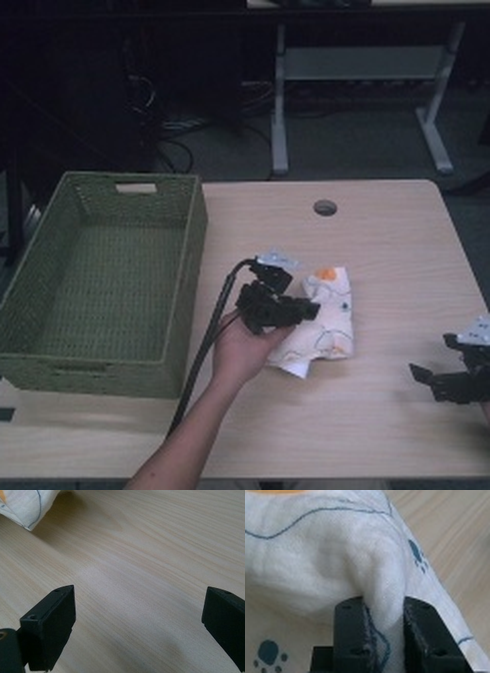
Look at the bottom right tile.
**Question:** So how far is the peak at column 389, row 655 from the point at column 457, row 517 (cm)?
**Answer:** 22.7

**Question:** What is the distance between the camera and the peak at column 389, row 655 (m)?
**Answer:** 0.094

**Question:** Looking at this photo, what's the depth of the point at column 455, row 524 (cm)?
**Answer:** 29.4

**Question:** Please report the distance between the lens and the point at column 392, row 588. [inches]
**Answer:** 3.9

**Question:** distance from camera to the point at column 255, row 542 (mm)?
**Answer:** 112

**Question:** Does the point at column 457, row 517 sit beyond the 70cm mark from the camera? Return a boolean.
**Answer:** false

